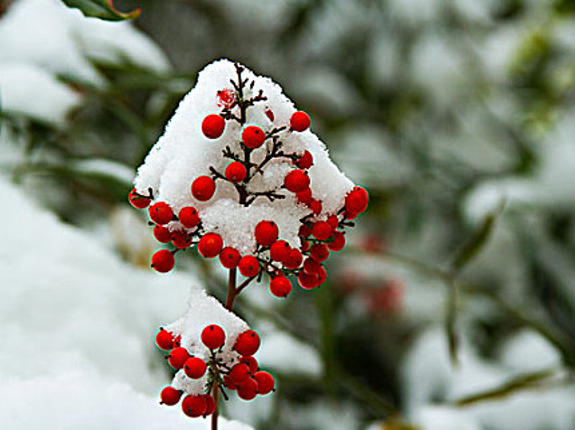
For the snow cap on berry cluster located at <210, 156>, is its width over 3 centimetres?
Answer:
Yes
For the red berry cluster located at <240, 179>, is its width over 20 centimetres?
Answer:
No
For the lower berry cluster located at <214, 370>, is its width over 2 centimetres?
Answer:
Yes
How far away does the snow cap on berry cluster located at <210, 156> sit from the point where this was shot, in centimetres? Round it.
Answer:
37 centimetres
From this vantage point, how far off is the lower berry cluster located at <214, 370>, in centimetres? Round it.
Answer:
36 centimetres
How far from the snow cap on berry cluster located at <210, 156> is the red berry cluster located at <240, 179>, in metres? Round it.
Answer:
0.02 metres
